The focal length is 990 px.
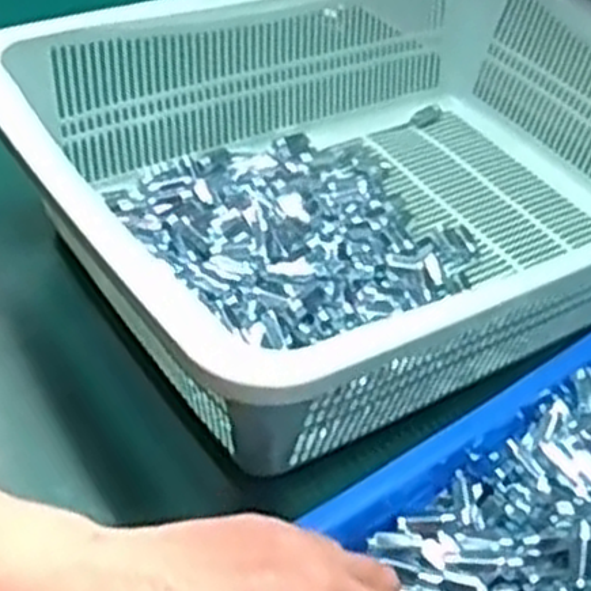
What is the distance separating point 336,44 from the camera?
0.712 metres

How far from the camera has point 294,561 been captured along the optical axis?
1.160 feet

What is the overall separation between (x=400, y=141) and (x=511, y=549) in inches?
14.62

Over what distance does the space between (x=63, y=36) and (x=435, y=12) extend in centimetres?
29.4

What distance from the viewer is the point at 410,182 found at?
701mm

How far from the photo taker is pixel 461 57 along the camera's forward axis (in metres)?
0.768

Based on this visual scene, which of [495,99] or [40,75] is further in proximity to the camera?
[495,99]

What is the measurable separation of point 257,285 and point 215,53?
7.16 inches

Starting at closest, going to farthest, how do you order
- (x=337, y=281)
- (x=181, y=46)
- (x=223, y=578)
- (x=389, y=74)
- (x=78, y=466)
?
1. (x=223, y=578)
2. (x=78, y=466)
3. (x=337, y=281)
4. (x=181, y=46)
5. (x=389, y=74)

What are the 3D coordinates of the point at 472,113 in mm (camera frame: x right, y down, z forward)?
(141, -145, 780)

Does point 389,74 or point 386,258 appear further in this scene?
point 389,74

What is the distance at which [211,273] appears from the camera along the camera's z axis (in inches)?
22.60

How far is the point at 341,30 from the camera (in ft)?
2.335

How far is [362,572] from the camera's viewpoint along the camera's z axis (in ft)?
1.234

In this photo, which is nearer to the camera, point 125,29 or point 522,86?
point 125,29

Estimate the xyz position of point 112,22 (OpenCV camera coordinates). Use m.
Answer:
(-0.113, -0.168, 0.610)

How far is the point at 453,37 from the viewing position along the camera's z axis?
757 millimetres

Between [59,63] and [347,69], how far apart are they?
225mm

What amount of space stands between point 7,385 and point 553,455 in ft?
0.932

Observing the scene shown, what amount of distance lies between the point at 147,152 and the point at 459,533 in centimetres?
33.6

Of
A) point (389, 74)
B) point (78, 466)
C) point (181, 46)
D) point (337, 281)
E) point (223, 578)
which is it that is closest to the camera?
point (223, 578)

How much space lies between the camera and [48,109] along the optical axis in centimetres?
59.9

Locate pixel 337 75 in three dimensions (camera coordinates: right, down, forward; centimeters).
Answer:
(3.1, -16.2, 72.4)
